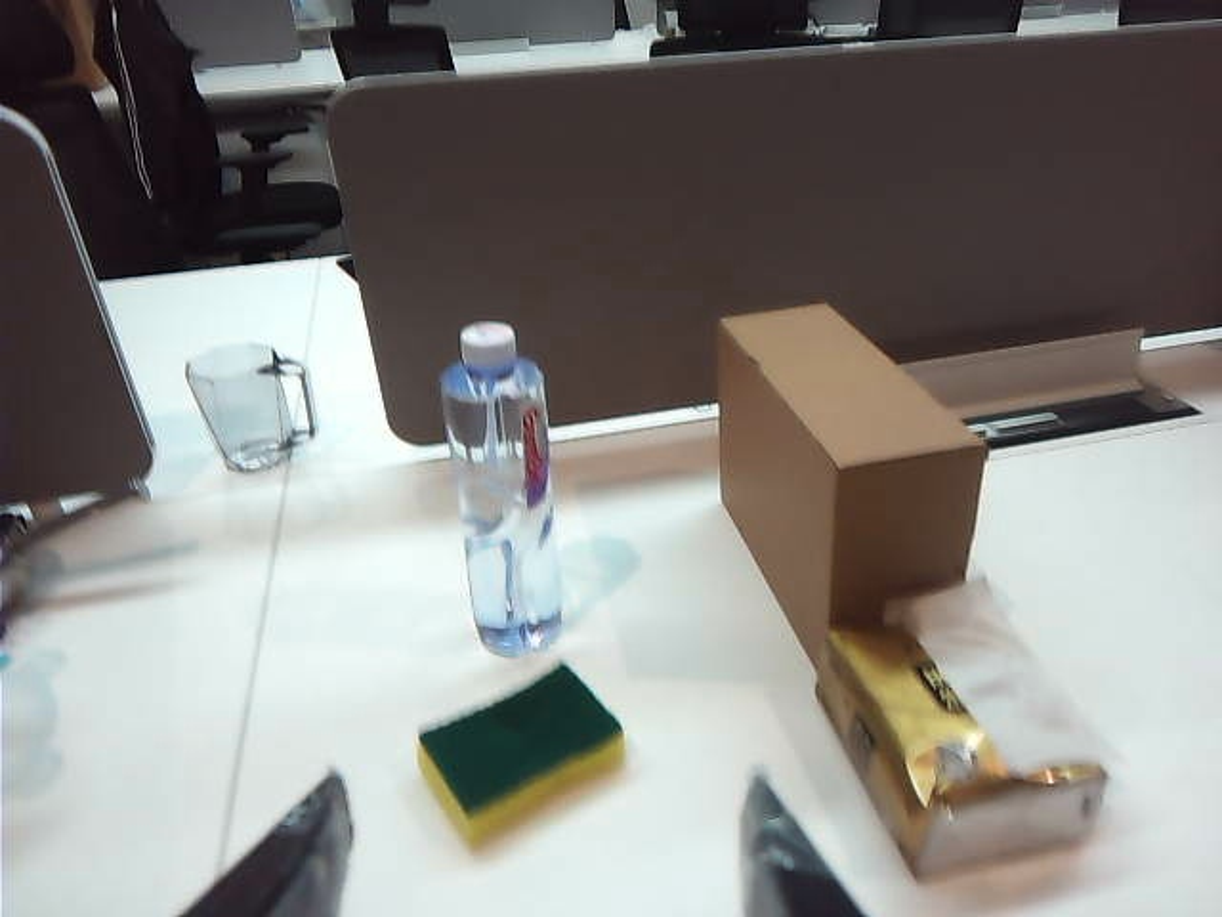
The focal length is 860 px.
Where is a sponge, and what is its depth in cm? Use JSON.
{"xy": [524, 751], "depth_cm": 50.2}
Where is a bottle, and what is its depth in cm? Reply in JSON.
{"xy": [503, 495], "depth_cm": 54.5}
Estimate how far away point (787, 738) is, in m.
0.538
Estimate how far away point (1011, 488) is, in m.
0.774
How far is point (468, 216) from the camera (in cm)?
72.8
